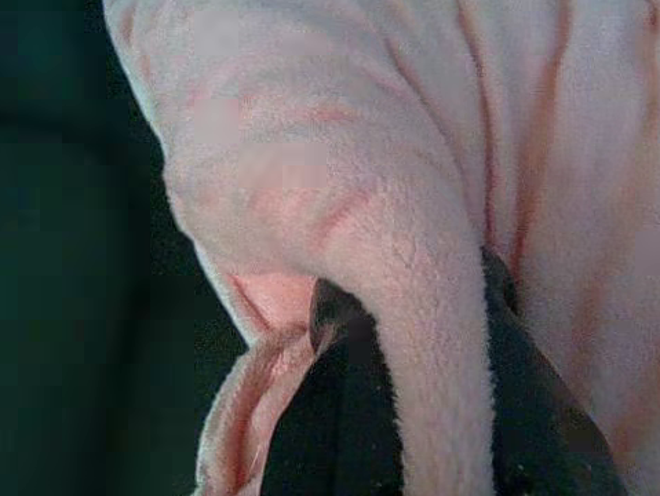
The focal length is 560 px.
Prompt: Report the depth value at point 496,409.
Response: 59 mm

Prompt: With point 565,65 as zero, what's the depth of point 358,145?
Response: -39 mm

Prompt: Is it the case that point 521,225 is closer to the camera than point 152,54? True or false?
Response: true

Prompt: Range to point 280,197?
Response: 78 mm

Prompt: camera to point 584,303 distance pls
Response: 91 mm

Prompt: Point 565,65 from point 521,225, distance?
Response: 37 mm

